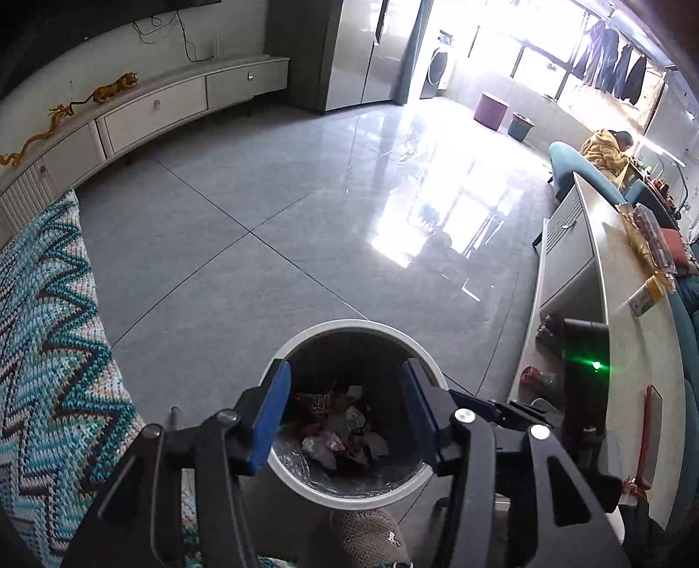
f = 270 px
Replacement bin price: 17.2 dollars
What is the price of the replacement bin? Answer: The replacement bin costs 17.2 dollars.
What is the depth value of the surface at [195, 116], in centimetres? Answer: 101 cm.
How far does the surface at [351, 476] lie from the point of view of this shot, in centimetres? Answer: 35 cm.
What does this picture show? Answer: It shows a gripper over an open rubbish bin in a bright living room with a glossy tiled floor.
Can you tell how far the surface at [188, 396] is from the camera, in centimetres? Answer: 49 cm.
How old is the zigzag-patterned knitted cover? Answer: Can't tell from the photo.
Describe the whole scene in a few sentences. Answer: A living room with a shiny grey tiled floor is seen from above an open bin holding some rubbish, with dark gripper fingers in front of it. A zigzag-patterned knitted cover is on the left, and a low table with a few items on it is on the right. In the background there are a long low cabinet, a large window and clothes hanging up.
